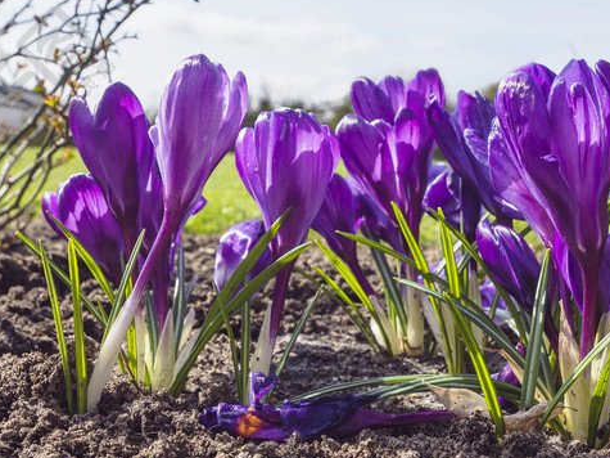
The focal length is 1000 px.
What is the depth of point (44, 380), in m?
0.364
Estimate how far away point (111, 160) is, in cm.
35.5
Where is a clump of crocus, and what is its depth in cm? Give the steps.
Location: (601, 255)
Edges: (597, 445), (601, 66)
Size in pixels = √((601 - 597)² + (445 - 66)²) = 379 px
Physical size ≈ 12.3 cm
Distance = focal length · physical size / size in pixels = 1000 · 12.3 / 379 = 32.5 cm
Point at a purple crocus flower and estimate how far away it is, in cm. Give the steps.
Location: (183, 174)
Edges: (93, 405), (218, 66)
Size in pixels = √((218 - 93)² + (405 - 66)²) = 361 px
Physical size ≈ 12.6 cm
Distance = focal length · physical size / size in pixels = 1000 · 12.6 / 361 = 34.9 cm
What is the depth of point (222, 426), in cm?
33.7
